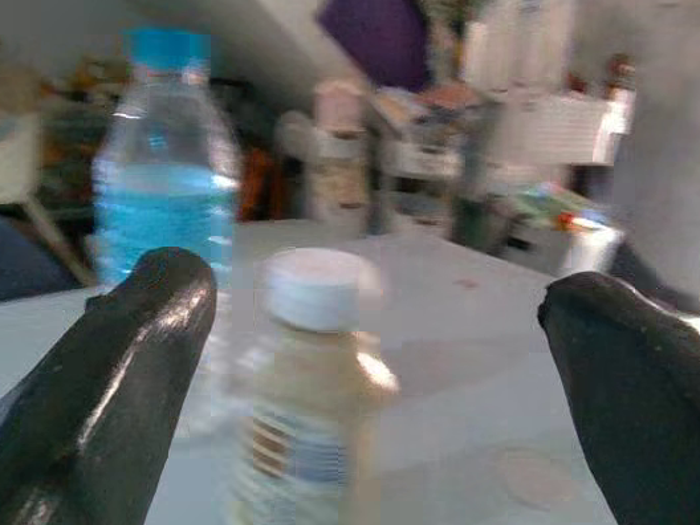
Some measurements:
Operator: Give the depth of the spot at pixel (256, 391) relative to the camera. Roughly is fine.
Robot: 21 centimeters
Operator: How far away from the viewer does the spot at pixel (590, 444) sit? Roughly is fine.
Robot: 9 centimeters
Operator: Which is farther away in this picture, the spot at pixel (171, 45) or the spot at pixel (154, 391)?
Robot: the spot at pixel (171, 45)
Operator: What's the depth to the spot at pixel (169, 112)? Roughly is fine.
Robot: 24 centimeters
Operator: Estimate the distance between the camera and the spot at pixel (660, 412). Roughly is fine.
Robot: 7 centimeters
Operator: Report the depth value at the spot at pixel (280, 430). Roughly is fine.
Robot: 21 centimeters
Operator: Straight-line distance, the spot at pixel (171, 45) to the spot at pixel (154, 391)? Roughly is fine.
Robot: 21 centimeters
